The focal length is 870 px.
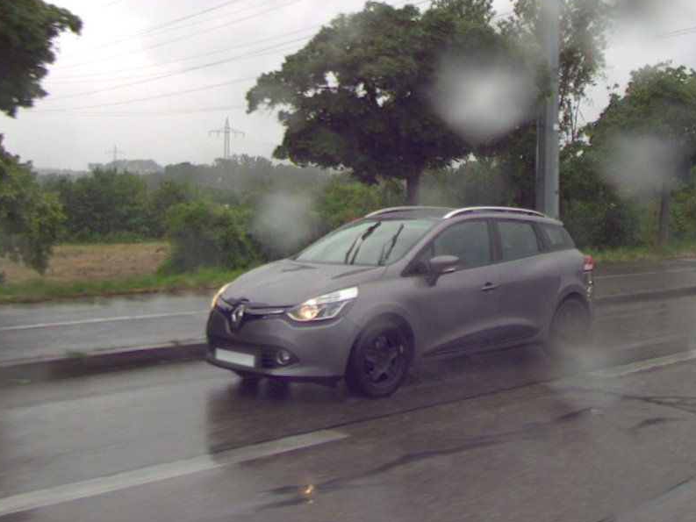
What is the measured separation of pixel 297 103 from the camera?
1471cm

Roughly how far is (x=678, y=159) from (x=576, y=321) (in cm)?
1497

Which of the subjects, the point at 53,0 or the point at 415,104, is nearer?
the point at 53,0

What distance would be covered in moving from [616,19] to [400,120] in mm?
10043

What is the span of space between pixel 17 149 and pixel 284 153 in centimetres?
1983

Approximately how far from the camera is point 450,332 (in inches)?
288

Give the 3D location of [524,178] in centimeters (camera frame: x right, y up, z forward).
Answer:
(489, 220, 2401)

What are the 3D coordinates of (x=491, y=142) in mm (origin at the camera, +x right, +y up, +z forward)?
(3058, 2424, 18367)

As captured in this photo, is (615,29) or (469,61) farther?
(615,29)

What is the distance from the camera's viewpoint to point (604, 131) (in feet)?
71.8

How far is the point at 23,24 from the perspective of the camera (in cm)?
998

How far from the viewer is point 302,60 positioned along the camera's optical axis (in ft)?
48.5

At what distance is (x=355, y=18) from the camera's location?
1435 cm

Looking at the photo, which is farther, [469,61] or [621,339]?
[469,61]

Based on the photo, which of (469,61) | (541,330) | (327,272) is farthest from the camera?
(469,61)

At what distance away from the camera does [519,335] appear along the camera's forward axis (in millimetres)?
7948

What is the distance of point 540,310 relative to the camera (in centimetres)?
821

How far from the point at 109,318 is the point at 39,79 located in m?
3.63

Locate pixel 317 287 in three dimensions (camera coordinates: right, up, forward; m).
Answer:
(-0.24, -0.20, 6.95)

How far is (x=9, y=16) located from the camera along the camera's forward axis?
377 inches

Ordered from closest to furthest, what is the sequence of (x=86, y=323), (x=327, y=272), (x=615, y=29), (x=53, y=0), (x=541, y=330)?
(x=327, y=272) → (x=541, y=330) → (x=86, y=323) → (x=53, y=0) → (x=615, y=29)

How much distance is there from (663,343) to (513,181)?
1516 centimetres

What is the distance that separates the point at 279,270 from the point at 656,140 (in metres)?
14.9
